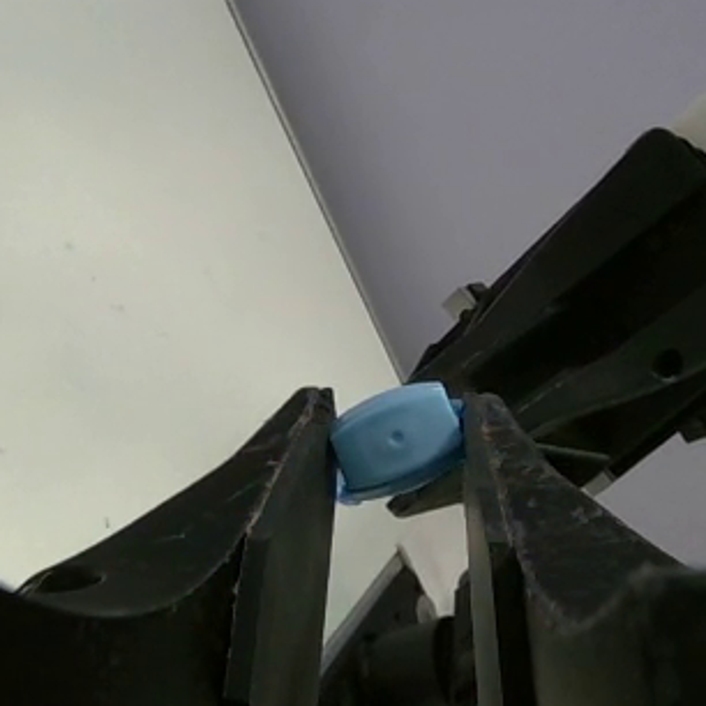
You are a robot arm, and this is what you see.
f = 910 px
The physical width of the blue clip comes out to 2 centimeters.
